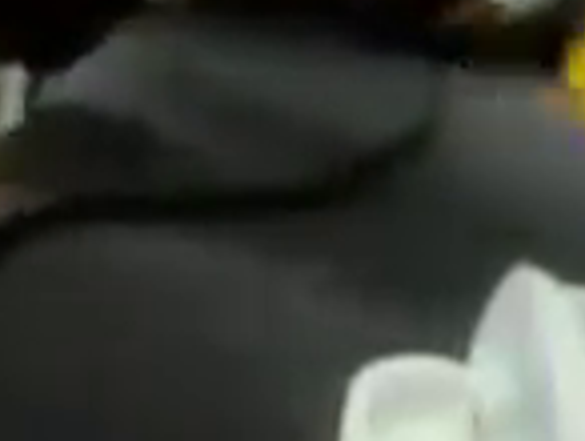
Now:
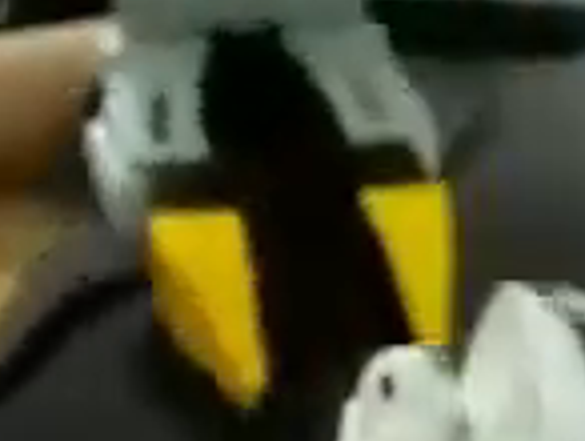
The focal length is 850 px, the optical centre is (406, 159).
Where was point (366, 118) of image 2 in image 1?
moved
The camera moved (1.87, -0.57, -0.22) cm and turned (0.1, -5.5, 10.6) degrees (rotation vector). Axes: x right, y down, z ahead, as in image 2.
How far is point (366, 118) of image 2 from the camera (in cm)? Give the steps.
Match in image 1: it moved, so can't triangulate
Depth ≈ 22.6 cm
